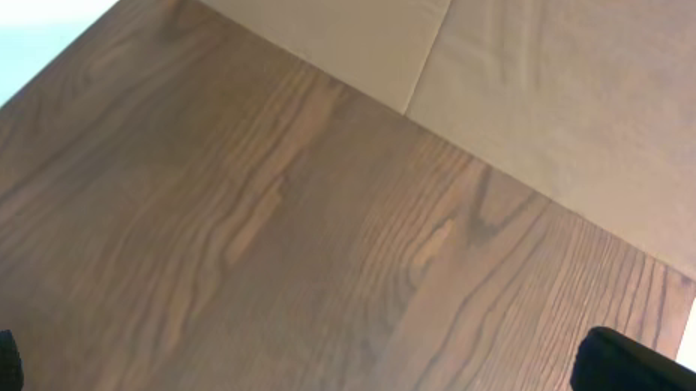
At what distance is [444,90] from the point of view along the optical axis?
0.537 m

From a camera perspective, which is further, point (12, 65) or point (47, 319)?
point (12, 65)

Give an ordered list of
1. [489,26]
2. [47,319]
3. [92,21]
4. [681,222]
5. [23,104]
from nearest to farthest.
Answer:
[489,26] → [47,319] → [681,222] → [23,104] → [92,21]

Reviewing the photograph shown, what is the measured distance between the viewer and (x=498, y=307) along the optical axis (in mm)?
541

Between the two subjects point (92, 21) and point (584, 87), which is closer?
point (584, 87)

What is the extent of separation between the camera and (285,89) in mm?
616

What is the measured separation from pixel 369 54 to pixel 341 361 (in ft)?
1.103

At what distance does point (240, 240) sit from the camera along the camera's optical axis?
53.3cm

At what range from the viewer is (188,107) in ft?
1.940

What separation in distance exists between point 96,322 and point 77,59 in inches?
13.57

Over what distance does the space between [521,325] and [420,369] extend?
0.122 meters

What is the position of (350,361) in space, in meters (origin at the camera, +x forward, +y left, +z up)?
(0.498, -0.001, -0.170)

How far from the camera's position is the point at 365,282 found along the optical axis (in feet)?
1.746

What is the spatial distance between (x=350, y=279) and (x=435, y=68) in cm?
24.2

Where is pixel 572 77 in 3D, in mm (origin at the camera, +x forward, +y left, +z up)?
(439, -194, 103)

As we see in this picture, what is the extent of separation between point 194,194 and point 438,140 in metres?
0.301

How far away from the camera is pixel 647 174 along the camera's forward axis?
486mm

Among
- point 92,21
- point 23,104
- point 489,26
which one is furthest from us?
point 92,21

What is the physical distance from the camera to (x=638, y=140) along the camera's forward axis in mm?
457

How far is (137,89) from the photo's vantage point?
59.4 cm

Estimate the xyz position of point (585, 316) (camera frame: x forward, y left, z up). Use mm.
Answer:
(550, -258, -133)

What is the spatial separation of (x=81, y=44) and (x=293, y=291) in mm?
431

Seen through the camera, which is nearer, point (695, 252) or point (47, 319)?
point (47, 319)
